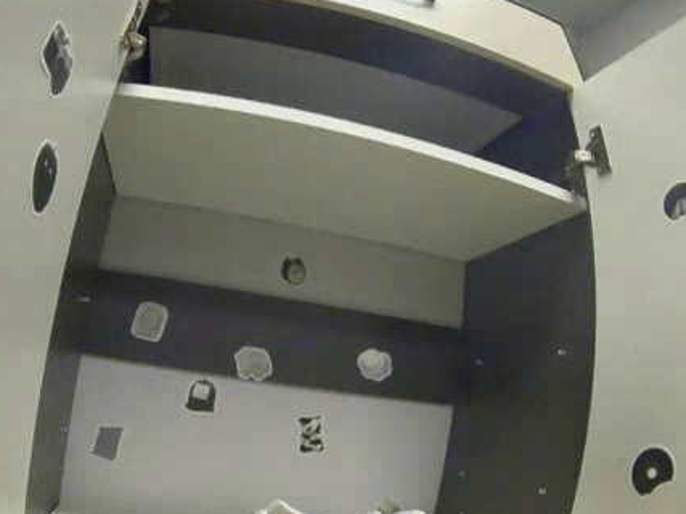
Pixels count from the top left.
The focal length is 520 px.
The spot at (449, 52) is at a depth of 23 inches.
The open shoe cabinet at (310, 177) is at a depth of 23 inches.
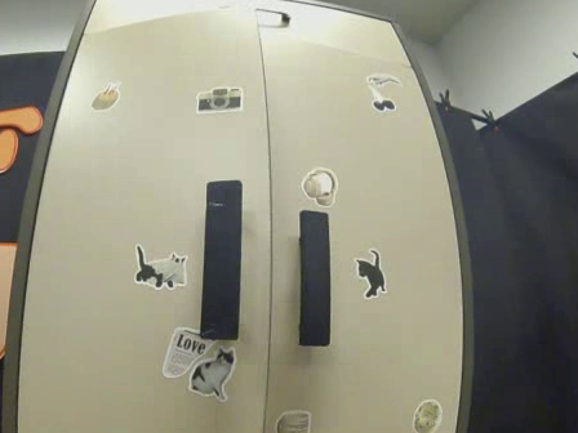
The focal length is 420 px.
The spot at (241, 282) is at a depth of 13 inches.
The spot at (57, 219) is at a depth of 15 inches.
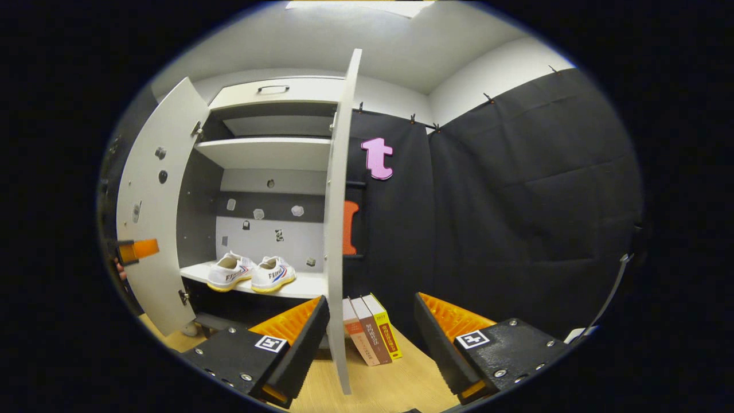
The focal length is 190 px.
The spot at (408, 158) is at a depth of 41 inches.
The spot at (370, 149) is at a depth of 38 inches.
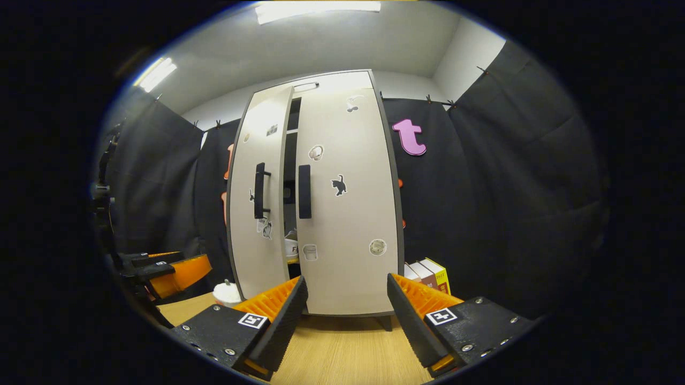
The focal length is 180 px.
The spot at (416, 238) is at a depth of 33 inches.
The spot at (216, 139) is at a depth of 33 inches.
